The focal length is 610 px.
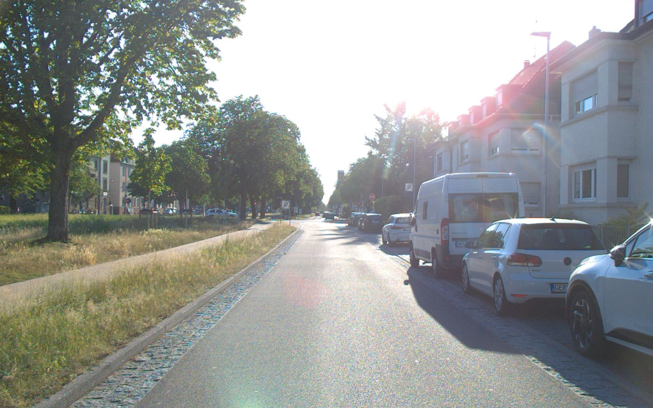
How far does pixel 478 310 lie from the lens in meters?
9.66

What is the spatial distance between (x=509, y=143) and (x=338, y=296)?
27.6 metres

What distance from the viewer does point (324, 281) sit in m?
13.1

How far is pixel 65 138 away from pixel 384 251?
12627 mm

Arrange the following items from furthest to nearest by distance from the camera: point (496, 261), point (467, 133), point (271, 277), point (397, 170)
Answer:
point (397, 170)
point (467, 133)
point (271, 277)
point (496, 261)

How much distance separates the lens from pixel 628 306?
5872 mm

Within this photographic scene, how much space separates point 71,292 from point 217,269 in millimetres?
5412

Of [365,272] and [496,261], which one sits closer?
[496,261]

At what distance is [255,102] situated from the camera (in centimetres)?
5595

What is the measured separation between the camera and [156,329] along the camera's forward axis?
24.1ft

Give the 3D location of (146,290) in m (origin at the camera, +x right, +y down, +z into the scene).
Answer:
(-2.65, 1.22, 9.00)

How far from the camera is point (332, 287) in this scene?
11.9m

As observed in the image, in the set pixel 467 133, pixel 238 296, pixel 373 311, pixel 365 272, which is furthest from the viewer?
pixel 467 133

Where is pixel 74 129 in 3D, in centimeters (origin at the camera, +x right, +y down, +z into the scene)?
(-722, -204, 1764)

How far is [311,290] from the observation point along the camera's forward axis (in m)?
11.4

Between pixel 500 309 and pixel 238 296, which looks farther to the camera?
pixel 238 296

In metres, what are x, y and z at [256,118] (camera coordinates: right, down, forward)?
(-6.40, -7.40, 55.46)

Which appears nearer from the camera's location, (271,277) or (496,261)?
(496,261)

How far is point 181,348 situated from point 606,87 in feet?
59.5

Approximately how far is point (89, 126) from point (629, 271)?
646 inches

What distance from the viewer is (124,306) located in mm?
8190

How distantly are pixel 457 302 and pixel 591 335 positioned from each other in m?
3.93

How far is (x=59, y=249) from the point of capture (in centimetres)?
1620
